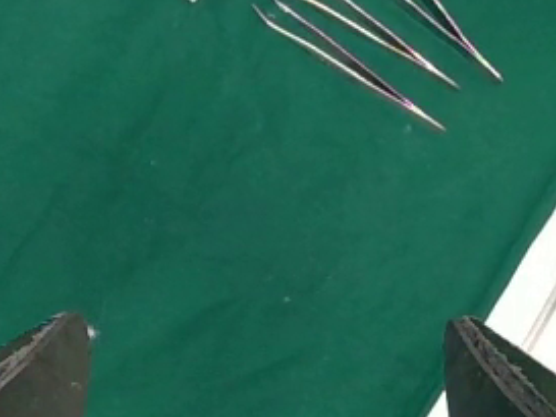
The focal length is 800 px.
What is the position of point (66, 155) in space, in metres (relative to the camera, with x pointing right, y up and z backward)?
(-0.093, 0.023, -0.357)

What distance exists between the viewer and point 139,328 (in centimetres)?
36.9

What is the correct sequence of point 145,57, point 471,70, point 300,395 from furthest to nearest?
point 471,70
point 300,395
point 145,57

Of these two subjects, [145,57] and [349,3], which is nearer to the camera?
[145,57]

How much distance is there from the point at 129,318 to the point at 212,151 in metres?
0.086

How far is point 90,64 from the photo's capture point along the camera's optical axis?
35.9cm

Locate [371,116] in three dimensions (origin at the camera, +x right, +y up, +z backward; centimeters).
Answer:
(4.7, 4.6, -40.7)

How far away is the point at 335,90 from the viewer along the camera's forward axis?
1.310ft

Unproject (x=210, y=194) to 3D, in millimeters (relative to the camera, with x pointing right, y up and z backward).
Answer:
(-31, 6, -379)

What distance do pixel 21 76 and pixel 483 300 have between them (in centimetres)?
26.0

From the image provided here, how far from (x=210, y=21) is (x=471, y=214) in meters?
0.170

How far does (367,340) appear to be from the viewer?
40.9cm

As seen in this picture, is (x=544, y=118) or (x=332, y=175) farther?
(x=544, y=118)

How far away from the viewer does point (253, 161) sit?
38.6 centimetres

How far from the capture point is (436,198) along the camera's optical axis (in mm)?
421

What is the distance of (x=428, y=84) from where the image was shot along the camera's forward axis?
0.417 m

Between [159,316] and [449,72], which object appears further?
[449,72]

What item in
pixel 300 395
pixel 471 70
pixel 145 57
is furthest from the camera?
pixel 471 70

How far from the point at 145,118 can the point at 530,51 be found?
215 millimetres

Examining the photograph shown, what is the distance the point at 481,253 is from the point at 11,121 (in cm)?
24.7

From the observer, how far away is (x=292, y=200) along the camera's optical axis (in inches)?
15.49

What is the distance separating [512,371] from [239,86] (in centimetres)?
28.9

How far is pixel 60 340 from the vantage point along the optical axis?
0.131 metres
